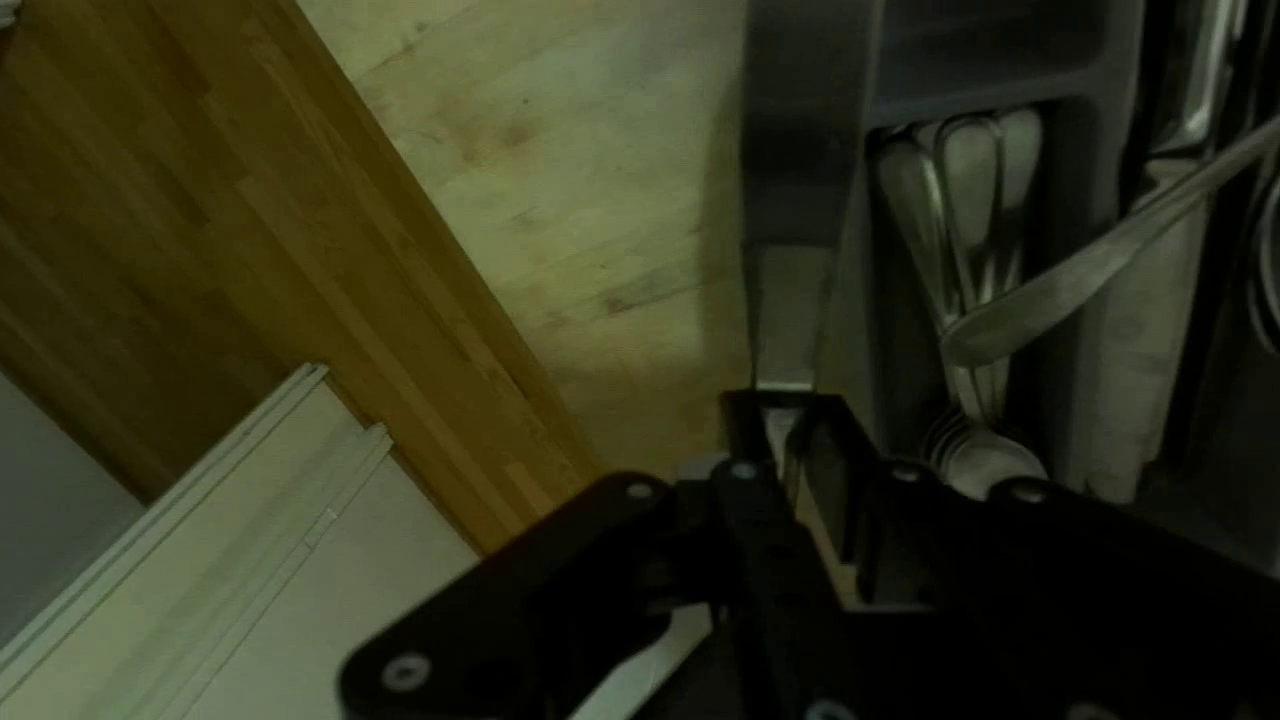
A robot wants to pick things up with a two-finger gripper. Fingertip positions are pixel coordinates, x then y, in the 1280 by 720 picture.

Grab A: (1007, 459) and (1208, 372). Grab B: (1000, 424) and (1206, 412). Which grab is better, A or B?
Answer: B

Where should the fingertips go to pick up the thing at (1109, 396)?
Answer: [[1010, 420], [1199, 407]]

